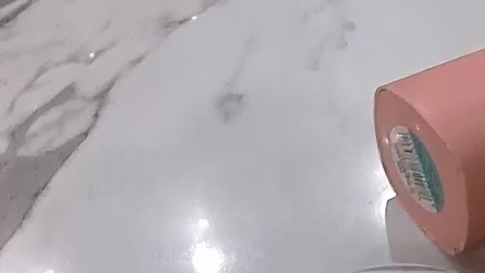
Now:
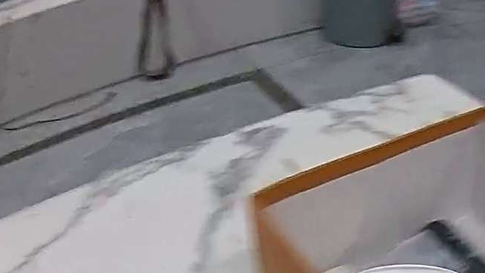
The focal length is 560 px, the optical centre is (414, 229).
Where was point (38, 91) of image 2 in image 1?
out of view
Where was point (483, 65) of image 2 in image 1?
out of view
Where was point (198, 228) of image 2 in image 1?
out of view
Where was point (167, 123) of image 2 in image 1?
out of view
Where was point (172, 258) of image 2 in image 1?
out of view
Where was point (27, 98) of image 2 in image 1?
out of view
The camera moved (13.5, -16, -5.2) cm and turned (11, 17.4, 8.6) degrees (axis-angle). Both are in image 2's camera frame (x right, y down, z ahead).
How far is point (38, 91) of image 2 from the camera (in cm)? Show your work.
Match in image 1: out of view, so can't triangulate
Estimated depth ≈ 131.3 cm
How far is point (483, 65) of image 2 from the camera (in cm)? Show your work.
Match in image 1: out of view, so can't triangulate
Estimated depth ≈ 170.9 cm
